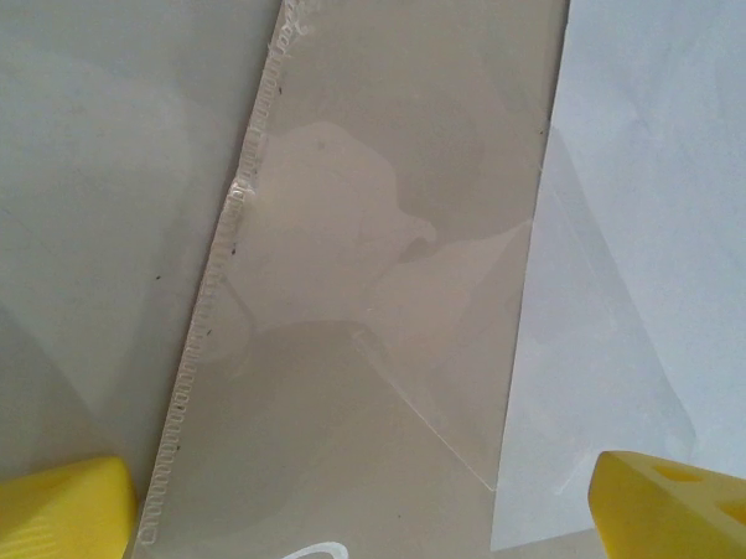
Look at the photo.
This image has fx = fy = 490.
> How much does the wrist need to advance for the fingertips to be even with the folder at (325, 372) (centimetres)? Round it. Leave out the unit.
2
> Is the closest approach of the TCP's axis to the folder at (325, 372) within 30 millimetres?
yes
